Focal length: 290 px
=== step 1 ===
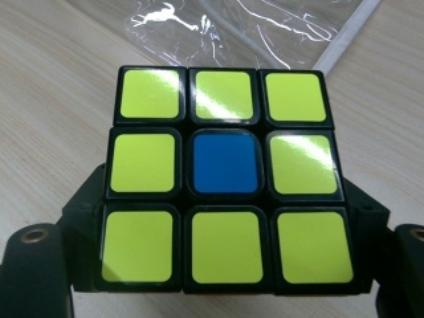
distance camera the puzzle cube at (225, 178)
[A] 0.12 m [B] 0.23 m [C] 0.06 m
C
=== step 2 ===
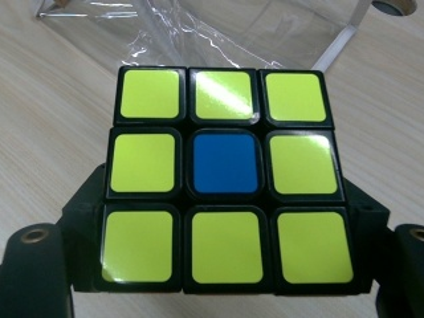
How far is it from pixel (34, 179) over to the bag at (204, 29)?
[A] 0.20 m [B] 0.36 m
A
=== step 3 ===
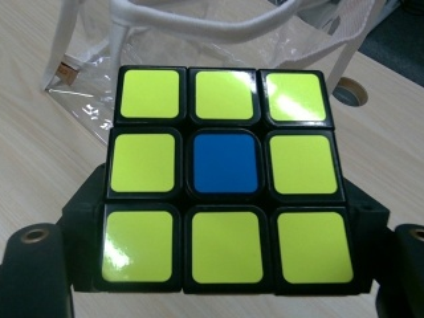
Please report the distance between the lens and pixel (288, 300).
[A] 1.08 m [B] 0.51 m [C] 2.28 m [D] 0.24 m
D
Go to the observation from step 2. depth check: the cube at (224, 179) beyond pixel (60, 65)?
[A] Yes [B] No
B
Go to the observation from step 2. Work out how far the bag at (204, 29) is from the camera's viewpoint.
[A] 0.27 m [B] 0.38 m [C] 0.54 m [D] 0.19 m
A
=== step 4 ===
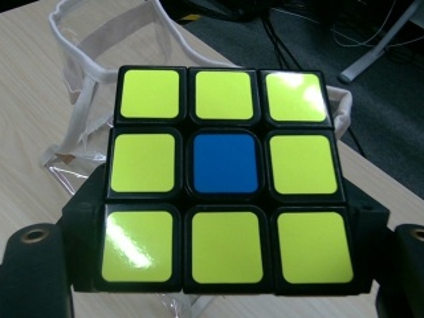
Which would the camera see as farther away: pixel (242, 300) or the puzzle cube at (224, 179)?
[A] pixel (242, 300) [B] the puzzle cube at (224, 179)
A
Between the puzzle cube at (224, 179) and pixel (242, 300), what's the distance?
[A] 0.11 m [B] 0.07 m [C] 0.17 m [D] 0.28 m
D
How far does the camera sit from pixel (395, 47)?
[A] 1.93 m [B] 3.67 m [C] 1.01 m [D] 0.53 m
A
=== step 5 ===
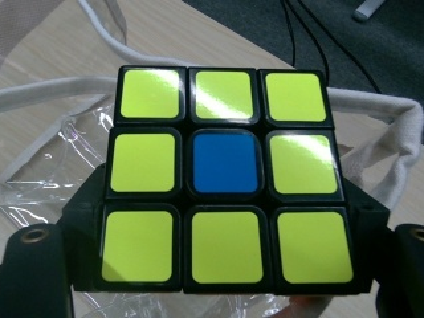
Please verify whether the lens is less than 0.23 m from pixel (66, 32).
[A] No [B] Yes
A
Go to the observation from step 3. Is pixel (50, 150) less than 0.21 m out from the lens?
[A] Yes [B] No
B
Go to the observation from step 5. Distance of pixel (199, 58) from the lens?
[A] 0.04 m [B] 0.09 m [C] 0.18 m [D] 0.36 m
D
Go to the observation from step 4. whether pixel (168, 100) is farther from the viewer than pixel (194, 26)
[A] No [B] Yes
A
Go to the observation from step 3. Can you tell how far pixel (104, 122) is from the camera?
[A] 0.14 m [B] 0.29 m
B
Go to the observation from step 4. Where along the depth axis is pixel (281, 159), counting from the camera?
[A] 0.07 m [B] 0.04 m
A
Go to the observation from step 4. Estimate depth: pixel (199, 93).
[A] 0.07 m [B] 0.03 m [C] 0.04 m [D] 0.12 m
A
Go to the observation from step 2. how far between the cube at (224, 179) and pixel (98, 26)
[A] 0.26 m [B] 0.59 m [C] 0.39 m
A
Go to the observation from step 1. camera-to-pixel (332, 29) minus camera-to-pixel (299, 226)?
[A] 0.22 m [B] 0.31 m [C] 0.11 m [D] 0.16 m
D
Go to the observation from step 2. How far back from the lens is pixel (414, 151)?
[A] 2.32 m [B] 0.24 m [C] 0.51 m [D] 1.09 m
B
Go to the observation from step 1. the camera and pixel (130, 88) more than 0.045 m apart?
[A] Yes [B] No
A
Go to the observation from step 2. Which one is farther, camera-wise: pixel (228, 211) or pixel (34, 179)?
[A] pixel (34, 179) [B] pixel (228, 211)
A
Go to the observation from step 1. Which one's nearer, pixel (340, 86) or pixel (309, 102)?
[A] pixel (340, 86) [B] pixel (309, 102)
B
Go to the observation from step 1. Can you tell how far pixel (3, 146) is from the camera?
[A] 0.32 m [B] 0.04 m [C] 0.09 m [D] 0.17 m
D
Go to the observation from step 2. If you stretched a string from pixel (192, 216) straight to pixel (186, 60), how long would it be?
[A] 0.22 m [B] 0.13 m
A
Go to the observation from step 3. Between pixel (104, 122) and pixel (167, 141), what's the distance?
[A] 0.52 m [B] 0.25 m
B
